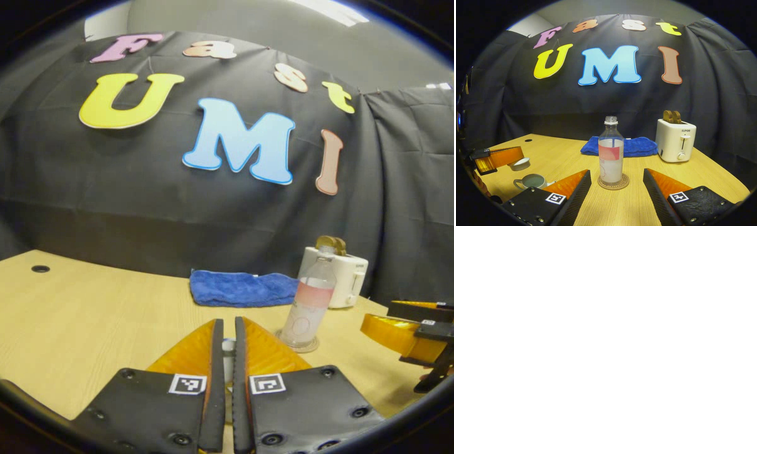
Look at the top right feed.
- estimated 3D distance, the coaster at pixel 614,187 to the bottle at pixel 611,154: 11 cm
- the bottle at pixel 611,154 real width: 5 cm
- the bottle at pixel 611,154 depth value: 21 cm
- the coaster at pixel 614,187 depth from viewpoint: 23 cm
